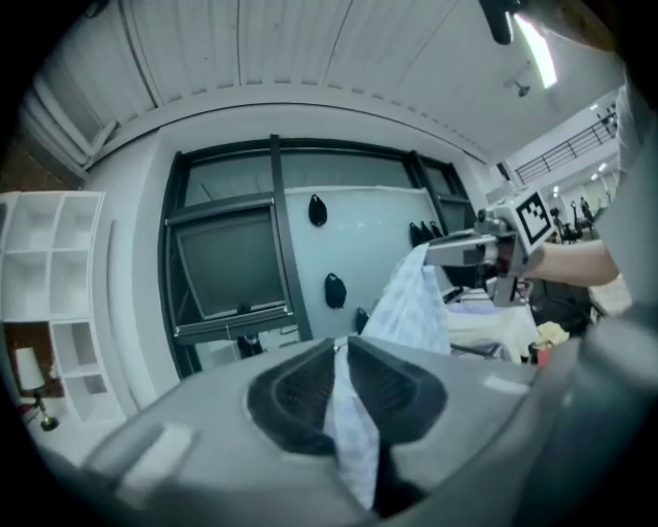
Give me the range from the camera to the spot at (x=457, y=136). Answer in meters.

The camera is 1.640 m from the spot at (x=457, y=136).

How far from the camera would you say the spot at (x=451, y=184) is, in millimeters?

Roughly 1985 mm from the viewpoint.

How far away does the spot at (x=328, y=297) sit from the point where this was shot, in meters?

I'd say 1.070 m.

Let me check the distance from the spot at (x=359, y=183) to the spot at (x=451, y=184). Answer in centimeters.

They're about 173.4 cm apart.

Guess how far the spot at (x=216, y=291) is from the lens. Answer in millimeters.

Maybe 1040 mm.

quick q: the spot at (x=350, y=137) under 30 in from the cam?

nope

